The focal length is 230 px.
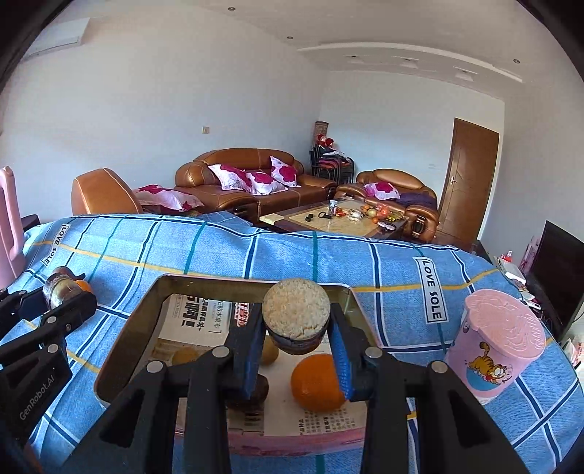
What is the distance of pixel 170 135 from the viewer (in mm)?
1919

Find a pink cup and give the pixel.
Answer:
[500, 339]

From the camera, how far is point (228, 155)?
2.418 m

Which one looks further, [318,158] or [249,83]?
[318,158]

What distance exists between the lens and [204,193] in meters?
1.853

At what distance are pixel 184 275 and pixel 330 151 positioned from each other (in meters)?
3.917

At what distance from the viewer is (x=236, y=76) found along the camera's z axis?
2198mm

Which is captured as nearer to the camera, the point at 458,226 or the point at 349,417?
the point at 349,417

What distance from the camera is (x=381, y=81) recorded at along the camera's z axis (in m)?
3.029

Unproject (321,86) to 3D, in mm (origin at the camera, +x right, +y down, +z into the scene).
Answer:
(530, -3275, 3576)

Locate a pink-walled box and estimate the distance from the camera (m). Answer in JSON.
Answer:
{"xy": [124, 350], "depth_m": 0.124}

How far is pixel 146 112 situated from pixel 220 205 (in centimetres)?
136.8

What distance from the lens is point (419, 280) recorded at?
252mm

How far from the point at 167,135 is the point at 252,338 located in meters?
2.594

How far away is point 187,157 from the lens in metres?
2.212

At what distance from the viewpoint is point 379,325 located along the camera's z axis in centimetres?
23.0

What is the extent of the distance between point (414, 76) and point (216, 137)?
356.0cm

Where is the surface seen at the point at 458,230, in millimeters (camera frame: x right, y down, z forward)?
(2948, -368, 3242)

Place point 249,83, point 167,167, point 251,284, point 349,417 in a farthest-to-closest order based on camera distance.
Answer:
point 249,83
point 167,167
point 251,284
point 349,417
